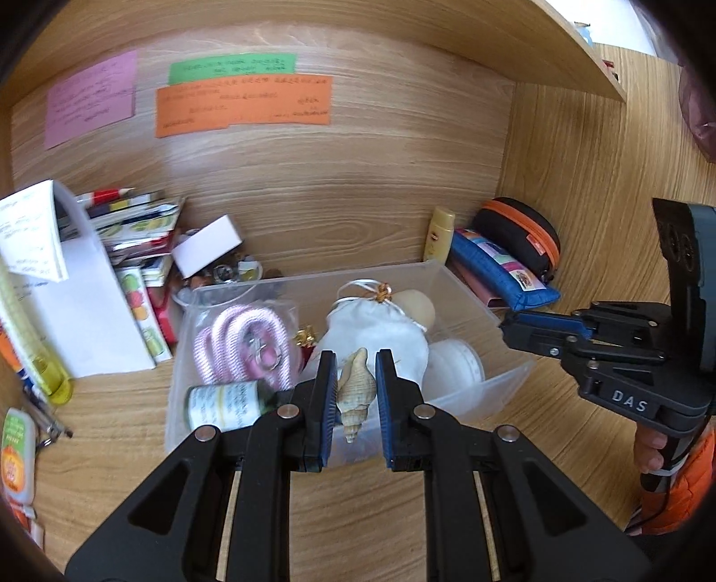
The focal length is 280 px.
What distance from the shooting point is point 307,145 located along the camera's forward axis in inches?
11.62

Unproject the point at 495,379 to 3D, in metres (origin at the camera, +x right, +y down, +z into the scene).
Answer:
(0.094, 0.061, 0.165)

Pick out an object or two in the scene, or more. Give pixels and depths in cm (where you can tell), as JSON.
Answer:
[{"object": "clear plastic bin", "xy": [474, 405]}, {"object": "small labelled bottle", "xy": [223, 405], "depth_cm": 12.8}, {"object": "beige spiral seashell", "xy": [353, 394], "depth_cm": 12.0}, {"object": "white drawstring pouch", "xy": [381, 331], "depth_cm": 19.1}, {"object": "pink coiled cord", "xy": [244, 344]}]

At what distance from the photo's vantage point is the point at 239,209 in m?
0.304

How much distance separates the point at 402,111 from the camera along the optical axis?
1.014 ft

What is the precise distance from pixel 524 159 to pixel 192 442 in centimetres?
51.6

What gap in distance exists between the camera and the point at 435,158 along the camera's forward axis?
36.8 cm

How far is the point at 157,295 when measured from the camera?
0.699 ft

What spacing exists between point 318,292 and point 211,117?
23.2cm

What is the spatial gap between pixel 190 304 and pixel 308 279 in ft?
0.368

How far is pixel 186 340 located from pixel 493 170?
0.505 meters

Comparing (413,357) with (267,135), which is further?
(267,135)

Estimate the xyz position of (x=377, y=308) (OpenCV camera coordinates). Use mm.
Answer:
(14, 14, 208)

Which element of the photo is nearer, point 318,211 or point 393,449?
point 393,449

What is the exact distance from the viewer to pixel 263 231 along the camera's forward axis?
1.087 ft

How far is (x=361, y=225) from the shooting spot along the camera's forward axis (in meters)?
0.384

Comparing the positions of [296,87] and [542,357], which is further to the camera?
[542,357]

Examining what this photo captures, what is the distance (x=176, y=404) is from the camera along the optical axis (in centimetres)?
12.9
